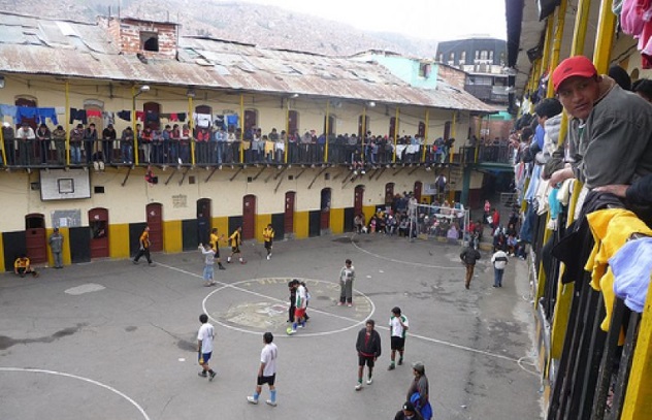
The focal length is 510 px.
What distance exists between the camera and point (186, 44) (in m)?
27.9

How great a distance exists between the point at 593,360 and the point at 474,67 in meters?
60.2

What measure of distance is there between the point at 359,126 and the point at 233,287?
15712 millimetres

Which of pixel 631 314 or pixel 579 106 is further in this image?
pixel 579 106

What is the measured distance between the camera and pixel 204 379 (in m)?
12.8

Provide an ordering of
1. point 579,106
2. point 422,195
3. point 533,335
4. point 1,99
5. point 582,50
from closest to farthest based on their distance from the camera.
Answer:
point 579,106, point 582,50, point 533,335, point 1,99, point 422,195

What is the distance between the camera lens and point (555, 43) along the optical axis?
12.6 m

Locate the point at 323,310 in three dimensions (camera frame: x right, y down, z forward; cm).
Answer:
(-9, 357, 1812)

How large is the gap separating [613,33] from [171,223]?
73.7ft

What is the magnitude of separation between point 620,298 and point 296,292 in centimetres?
1357

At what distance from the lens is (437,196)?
37406mm

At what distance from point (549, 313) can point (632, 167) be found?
20.1ft

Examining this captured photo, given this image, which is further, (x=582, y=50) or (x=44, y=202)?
(x=44, y=202)

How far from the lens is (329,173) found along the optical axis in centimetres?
3122

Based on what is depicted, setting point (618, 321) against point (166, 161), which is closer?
point (618, 321)

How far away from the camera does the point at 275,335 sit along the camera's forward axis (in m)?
15.6

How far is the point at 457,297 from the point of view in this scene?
20.4 metres

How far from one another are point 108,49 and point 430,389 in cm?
2086

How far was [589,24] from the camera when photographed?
44.4ft

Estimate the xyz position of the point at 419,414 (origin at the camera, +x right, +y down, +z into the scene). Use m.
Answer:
(1.67, 3.65, 9.06)

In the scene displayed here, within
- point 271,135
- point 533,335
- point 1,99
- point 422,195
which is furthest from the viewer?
point 422,195

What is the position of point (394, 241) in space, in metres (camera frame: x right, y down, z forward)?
(4.10, 1.91, 30.34)

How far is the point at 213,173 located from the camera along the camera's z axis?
26250mm
